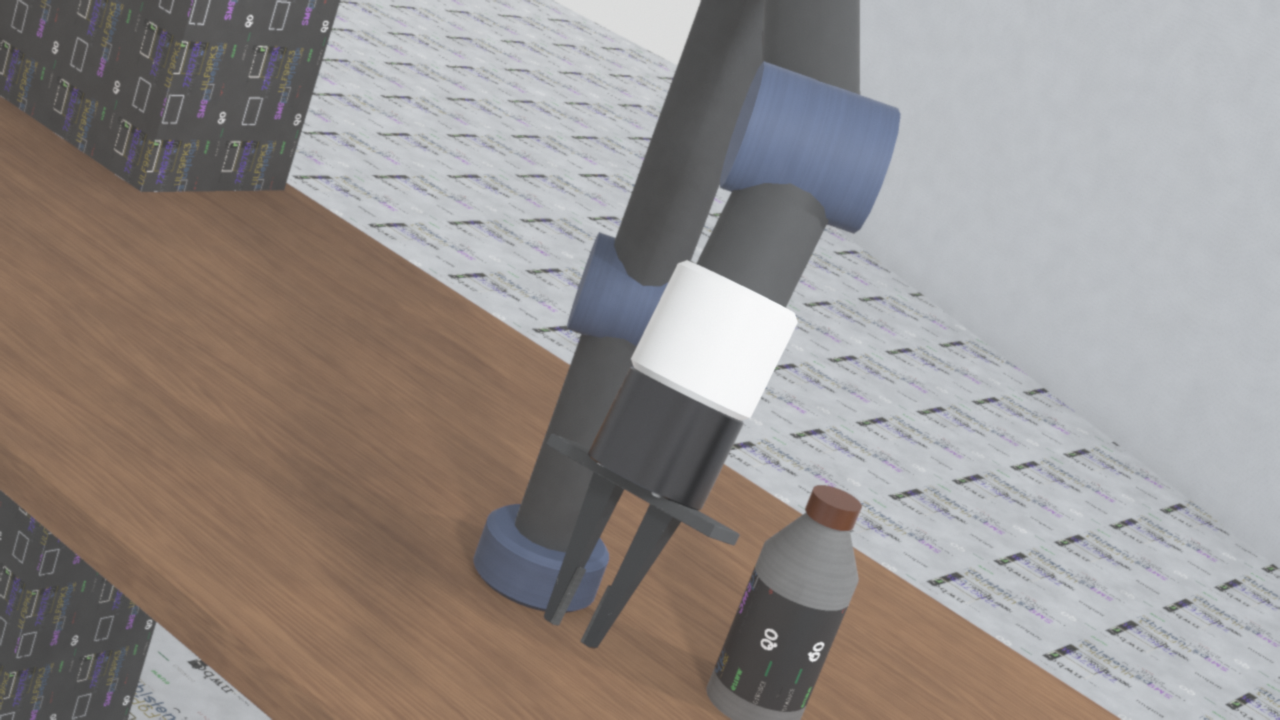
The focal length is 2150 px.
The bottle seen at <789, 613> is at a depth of 122 cm.
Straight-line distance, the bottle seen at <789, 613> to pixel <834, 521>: 6 cm.
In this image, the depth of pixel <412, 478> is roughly 140 cm.
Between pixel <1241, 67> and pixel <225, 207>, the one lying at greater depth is pixel <1241, 67>.
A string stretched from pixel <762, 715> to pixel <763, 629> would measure 5 cm.
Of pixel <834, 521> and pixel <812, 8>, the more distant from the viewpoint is pixel <834, 521>.
